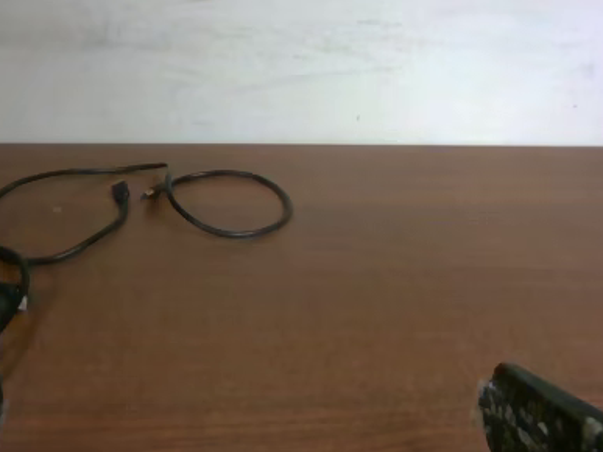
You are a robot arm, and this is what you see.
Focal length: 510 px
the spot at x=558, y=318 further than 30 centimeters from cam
Yep.
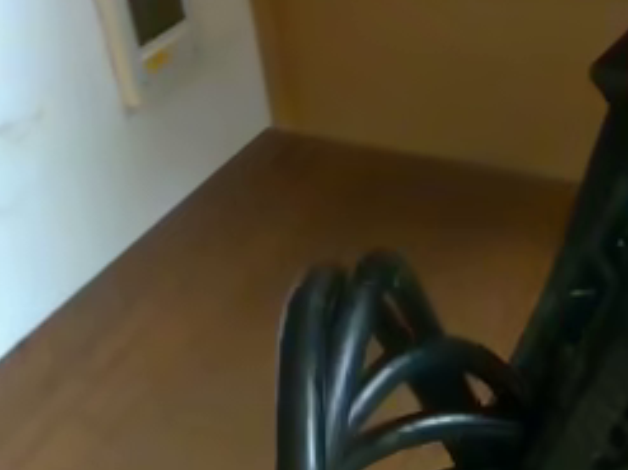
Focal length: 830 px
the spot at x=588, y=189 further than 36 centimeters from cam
Nope.
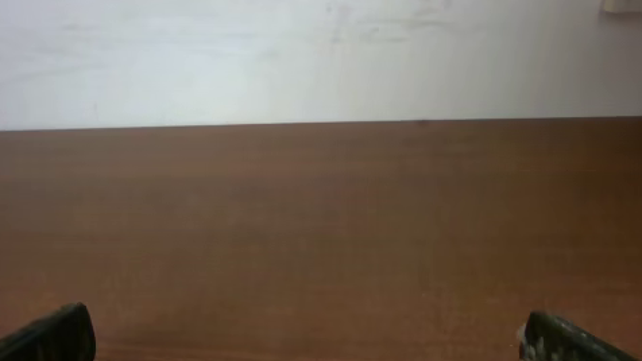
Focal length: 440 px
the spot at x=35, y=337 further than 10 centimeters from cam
Nope.
